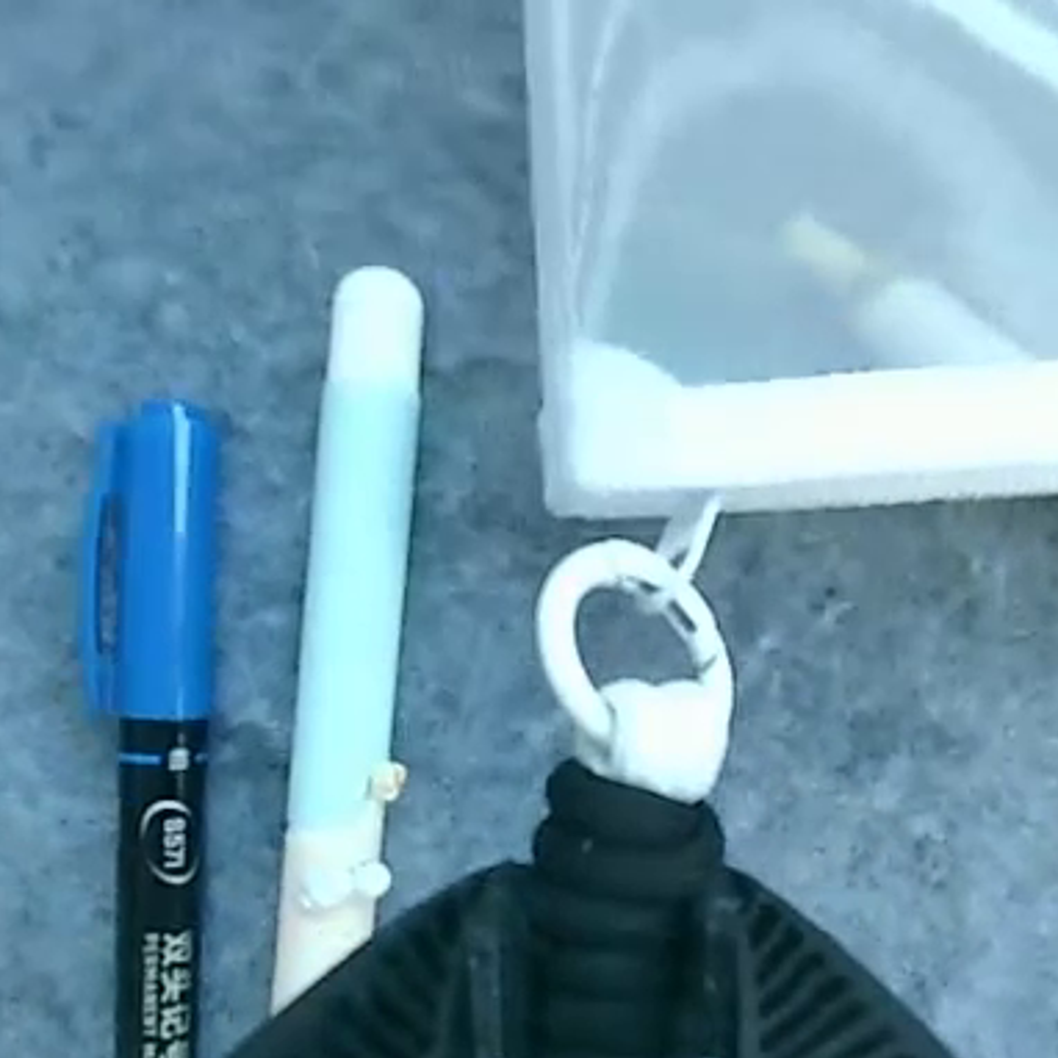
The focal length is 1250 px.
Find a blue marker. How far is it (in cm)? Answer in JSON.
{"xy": [153, 569], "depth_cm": 16.0}
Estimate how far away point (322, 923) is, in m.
0.16
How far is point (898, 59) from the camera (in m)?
0.16
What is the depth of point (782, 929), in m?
0.12
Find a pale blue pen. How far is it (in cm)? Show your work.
Pixel: (347, 613)
Edges: (299, 636), (399, 643)
Span in pixels = sqrt((399 - 299)**2 + (643 - 636)**2) = 100 px
True span ~ 1.3 cm
Depth = focal length * true span / span in pixels = 1250 * 1.3 / 100 = 16.2 cm
